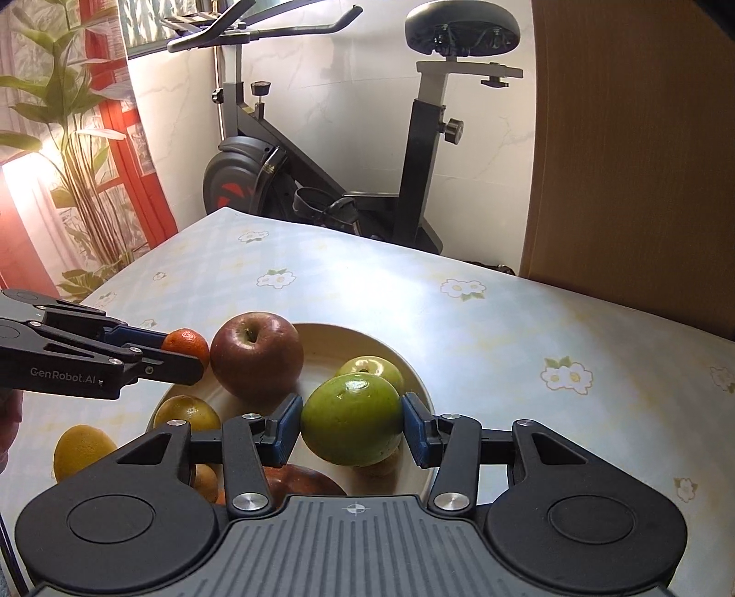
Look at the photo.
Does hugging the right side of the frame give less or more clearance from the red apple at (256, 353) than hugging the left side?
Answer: More
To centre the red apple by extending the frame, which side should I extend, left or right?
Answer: Left
